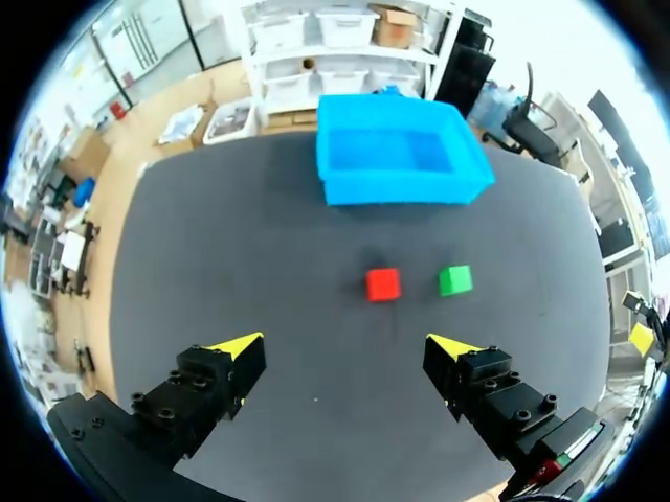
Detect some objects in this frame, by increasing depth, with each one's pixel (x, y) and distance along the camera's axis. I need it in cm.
- red cube: [382, 284], 23.1 cm
- green cube: [452, 280], 23.5 cm
- blue plastic bin: [372, 149], 31.9 cm
- white plastic bin: [286, 81], 97.8 cm
- white plastic bin: [338, 74], 98.2 cm
- cardboard box: [194, 141], 100.4 cm
- white plastic bin: [401, 73], 104.1 cm
- white plastic bin: [235, 120], 113.7 cm
- cardboard box: [303, 117], 127.9 cm
- cardboard box: [285, 119], 129.6 cm

